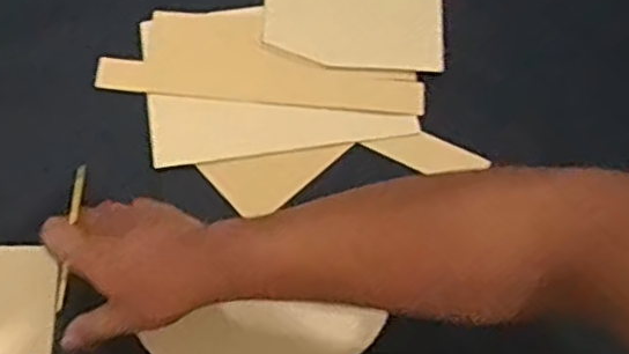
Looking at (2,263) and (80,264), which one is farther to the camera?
(2,263)

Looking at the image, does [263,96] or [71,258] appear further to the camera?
[263,96]

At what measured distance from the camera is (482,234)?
1.177ft

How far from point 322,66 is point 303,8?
5.9 centimetres

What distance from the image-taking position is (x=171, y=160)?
2.098 feet

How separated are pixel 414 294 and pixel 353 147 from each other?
267 millimetres

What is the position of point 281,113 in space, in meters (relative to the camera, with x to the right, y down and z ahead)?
(-0.029, -0.056, 0.668)

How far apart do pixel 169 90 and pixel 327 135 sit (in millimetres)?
144

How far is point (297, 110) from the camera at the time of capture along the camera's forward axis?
0.671 metres

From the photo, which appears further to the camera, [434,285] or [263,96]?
[263,96]

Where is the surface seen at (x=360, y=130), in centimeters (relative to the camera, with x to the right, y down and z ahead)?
(3.9, -4.1, 66.6)

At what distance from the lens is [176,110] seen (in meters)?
0.656

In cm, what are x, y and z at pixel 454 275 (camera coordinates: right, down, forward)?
(6.6, 4.7, 37.7)

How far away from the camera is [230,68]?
2.202 feet

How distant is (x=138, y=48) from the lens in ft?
2.223

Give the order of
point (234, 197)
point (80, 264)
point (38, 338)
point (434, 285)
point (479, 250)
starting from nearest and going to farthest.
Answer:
point (479, 250) < point (434, 285) < point (80, 264) < point (38, 338) < point (234, 197)

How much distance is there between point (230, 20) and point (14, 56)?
0.201 m

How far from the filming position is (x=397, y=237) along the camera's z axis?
0.398 metres

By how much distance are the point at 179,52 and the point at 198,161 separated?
0.345ft

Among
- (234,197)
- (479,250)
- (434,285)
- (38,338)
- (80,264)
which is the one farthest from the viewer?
(234,197)

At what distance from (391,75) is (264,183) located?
148mm

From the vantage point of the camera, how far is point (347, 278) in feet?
1.427

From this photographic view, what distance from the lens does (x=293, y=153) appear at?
654 mm
